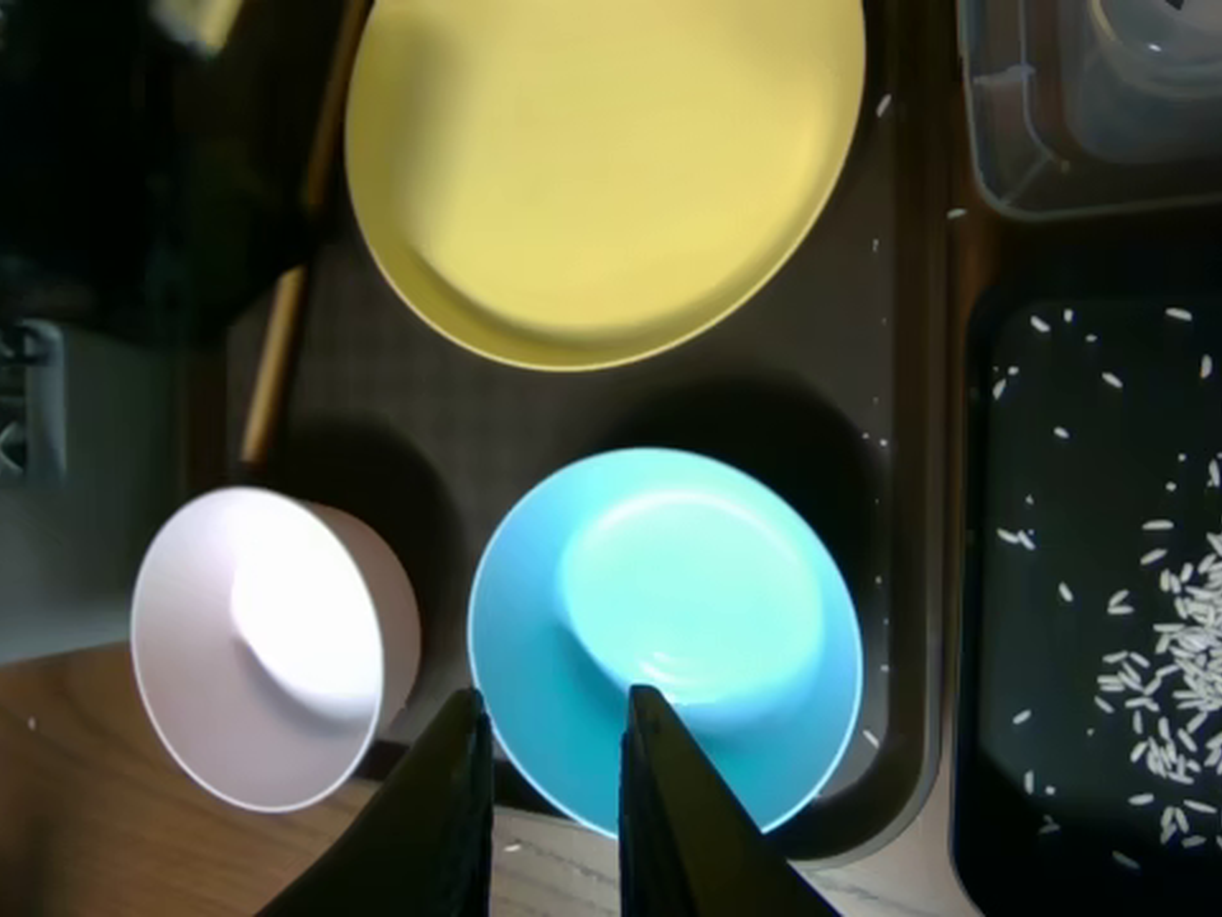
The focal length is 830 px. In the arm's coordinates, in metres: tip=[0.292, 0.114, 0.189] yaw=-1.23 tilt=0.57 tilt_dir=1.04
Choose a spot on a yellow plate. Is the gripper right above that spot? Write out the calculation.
Yellow plate: pixel (599, 141)
Spot straight below the gripper: (771, 563)
Gap right in the picture ≈ -0.061 m
Gap up in the picture ≈ 0.147 m
Picture right, in the arm's axes = (cos(yaw), sin(yaw)) = (cos(-1.23), sin(-1.23)) = (0.334, -0.942)
Picture up, in the arm's axes = (-sin(yaw), cos(yaw)) = (0.942, 0.334)
Move = gap right × picture right + gap up × picture up = -0.061 × (0.334, -0.942) + 0.147 × (0.942, 0.334) = (0.118, 0.107) m
Goal = tip + move = (0.292, 0.114) + (0.118, 0.107) = (0.410, 0.221) m
Distance to move = √(0.118² + 0.107²) = 0.159 m
Lined up (within 0.02 m)? 0.159 ≥ 0.02, so no
